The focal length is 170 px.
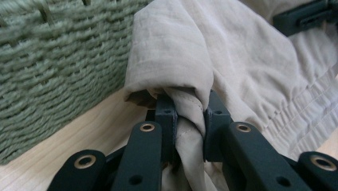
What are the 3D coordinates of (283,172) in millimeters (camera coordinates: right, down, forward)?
(33, 22, 50)

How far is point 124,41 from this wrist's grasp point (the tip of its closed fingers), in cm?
9.1

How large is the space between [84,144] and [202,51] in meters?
0.140

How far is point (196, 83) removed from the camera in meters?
0.084

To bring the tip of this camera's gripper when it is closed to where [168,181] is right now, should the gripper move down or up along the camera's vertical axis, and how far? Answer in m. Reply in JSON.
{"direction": "down", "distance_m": 0.032}

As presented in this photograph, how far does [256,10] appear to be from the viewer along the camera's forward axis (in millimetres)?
177

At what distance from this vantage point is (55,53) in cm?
11.6

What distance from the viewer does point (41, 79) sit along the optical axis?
0.392 ft

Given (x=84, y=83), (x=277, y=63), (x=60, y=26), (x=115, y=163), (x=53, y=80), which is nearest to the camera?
(x=115, y=163)

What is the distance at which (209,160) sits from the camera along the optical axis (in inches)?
3.32

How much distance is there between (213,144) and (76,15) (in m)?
0.114

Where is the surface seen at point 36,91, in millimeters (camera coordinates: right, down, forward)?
(-94, -3, 122)

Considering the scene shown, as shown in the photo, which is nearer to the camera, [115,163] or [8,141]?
[115,163]

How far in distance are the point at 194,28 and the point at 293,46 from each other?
15.0cm

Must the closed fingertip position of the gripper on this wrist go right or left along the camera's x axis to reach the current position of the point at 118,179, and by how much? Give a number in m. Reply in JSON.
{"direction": "left", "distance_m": 0.024}

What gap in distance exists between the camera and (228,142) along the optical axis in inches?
2.74

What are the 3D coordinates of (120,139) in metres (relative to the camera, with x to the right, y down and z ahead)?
(-0.049, 0.044, 0.174)

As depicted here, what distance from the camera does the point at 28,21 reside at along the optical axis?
0.302 feet

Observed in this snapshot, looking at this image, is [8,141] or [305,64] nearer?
[8,141]

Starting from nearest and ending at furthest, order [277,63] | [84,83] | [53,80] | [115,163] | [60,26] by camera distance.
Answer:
[115,163] < [60,26] < [53,80] < [84,83] < [277,63]

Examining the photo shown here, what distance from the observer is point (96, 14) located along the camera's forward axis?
0.400 ft

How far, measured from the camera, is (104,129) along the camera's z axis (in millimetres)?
177

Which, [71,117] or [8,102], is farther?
[71,117]

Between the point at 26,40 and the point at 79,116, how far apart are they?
0.326 ft

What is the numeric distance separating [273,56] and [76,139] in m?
0.217

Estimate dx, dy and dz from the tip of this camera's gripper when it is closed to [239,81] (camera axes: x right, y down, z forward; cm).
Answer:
(5.9, -2.1, 5.5)

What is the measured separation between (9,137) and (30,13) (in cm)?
9.6
